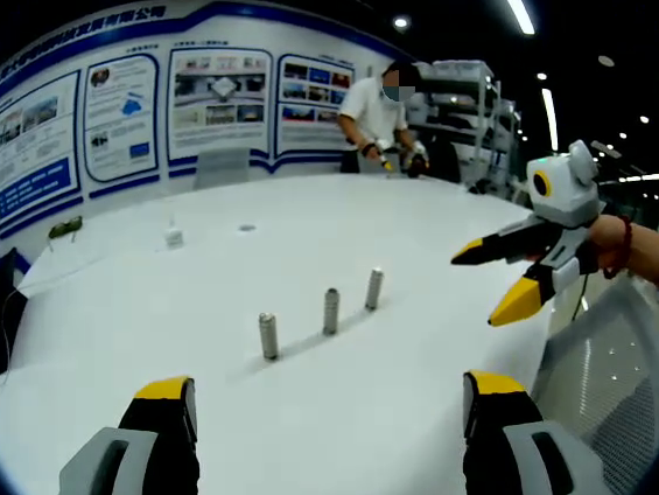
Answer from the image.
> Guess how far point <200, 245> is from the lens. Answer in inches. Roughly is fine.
18 inches
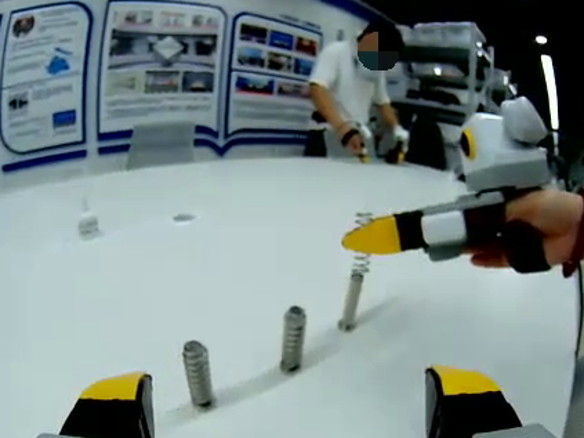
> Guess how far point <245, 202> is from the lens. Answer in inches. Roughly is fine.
24 inches
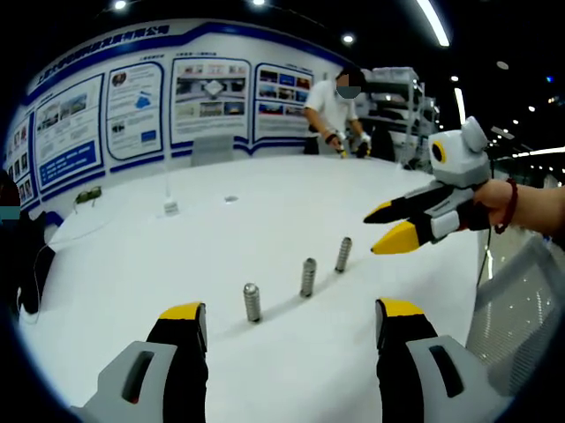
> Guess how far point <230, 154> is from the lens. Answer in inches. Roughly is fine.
63 inches
